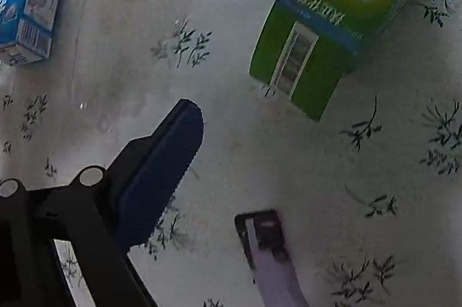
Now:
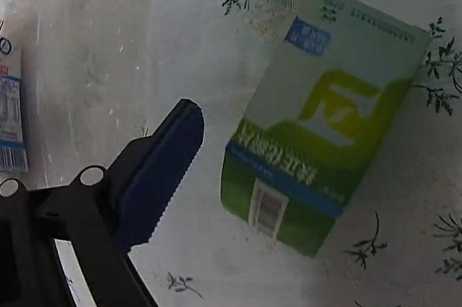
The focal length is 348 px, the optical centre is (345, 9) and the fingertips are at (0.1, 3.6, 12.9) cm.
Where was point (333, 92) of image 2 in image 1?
out of view
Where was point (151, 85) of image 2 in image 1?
out of view
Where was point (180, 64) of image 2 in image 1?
out of view
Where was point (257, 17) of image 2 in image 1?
out of view
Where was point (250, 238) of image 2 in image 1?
[261, 114]
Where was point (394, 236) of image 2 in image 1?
[388, 122]
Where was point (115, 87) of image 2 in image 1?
out of view
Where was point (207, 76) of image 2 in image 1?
out of view
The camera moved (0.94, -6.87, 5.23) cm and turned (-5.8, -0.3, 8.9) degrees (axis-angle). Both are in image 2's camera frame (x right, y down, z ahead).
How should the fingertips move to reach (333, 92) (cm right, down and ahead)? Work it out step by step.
Same point in image 1: out of view, so can't triangulate
Depth by eye: about 11.8 cm
Right of the camera = (x - centre x) * depth / focal length = (333 - 345) * 11.8 / 348 = -0.4 cm
Down from the camera = (y - centre y) * depth / focal length = (92 - 9) * 11.8 / 348 = 2.8 cm
From the fingertips = (right, down, depth) - fingertips = (-0.4, 2.8, 11.8) - (0.1, 3.6, 12.9) = (-0.5, -0.8, -1.1) cm
Would closing now pinch that exact spot? maybe
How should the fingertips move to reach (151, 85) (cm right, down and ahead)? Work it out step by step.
Same point in image 1: out of view, so can't triangulate
Depth by eye: about 17.8 cm
Right of the camera: about -11.4 cm
Down from the camera: about 4.5 cm
From the fingertips = (right, down, depth) - fingertips = (-11.4, 4.5, 17.8) - (0.1, 3.6, 12.9) = (-11.5, 0.9, 4.9) cm
Would closing now pinch that exact spot? no
